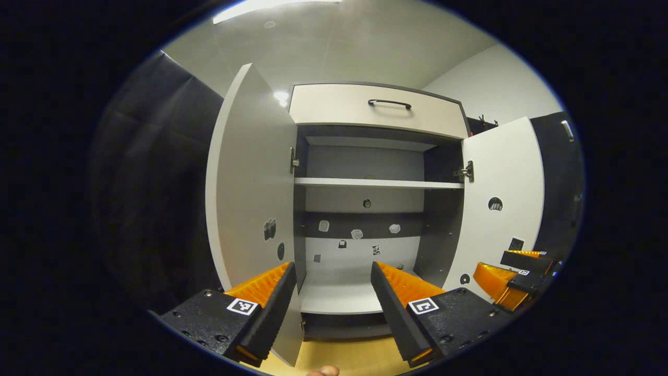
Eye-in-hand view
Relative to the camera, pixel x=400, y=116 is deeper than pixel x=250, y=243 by 4.7 inches.
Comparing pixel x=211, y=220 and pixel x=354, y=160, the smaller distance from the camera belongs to pixel x=211, y=220.
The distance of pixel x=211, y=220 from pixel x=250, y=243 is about 2.5 inches.
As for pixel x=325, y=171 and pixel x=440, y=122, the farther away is pixel x=325, y=171.
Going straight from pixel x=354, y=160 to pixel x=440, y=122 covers 10.8 inches.
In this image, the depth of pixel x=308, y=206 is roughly 19.9 inches.
